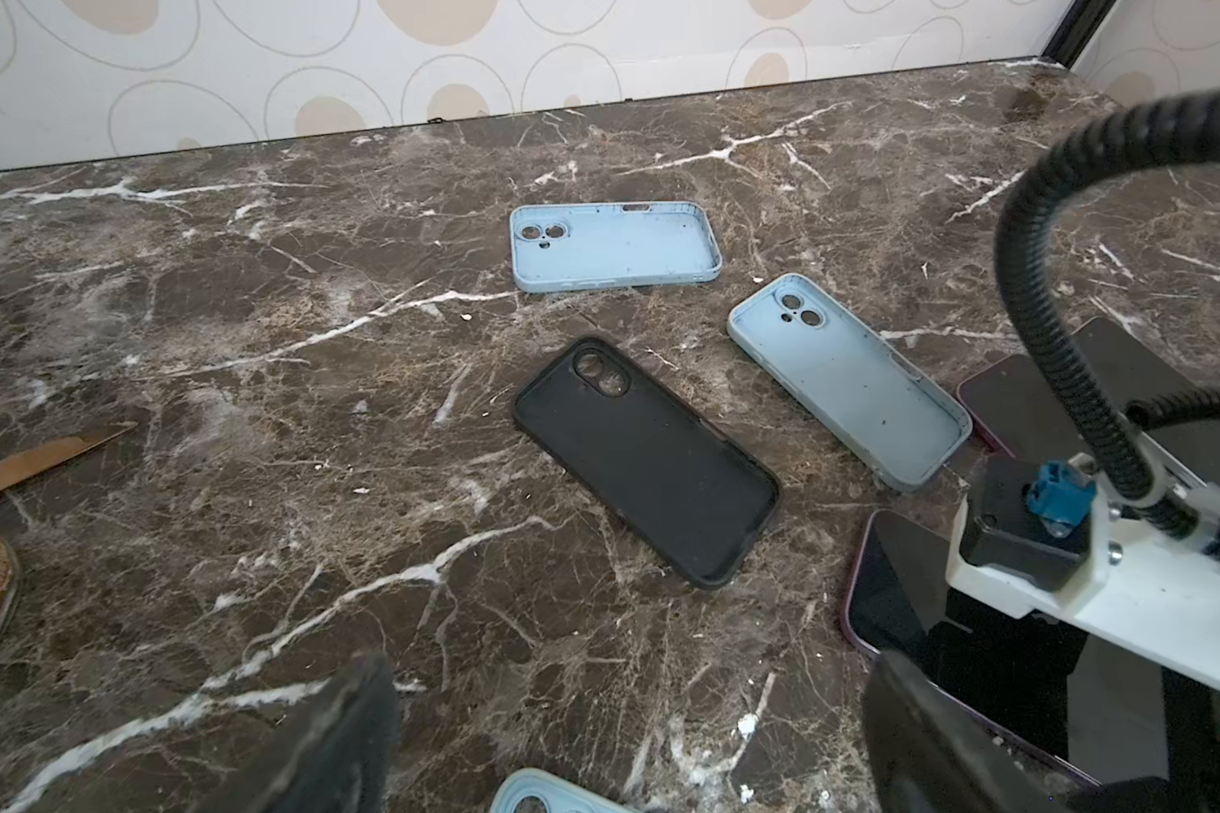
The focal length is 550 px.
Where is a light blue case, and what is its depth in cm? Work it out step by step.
Location: (852, 377)
Opposite edges: (761, 289), (941, 465)
Span in the image = sqrt((941 - 761)**2 + (465 - 289)**2) = 252 px
Physical span ~ 15.3 cm
Depth = focal length * physical span / span in the image = 550 * 15.3 / 252 = 33.4 cm
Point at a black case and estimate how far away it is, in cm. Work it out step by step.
Location: (644, 458)
Opposite edges: (548, 364), (752, 547)
Span in the image = sqrt((752 - 548)**2 + (547 - 364)**2) = 274 px
Physical span ~ 15.2 cm
Depth = focal length * physical span / span in the image = 550 * 15.2 / 274 = 30.5 cm
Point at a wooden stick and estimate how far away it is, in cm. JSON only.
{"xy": [23, 464], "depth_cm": 27.4}
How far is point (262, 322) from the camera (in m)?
0.340
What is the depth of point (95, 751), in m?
0.214
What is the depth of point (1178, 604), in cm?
16.1
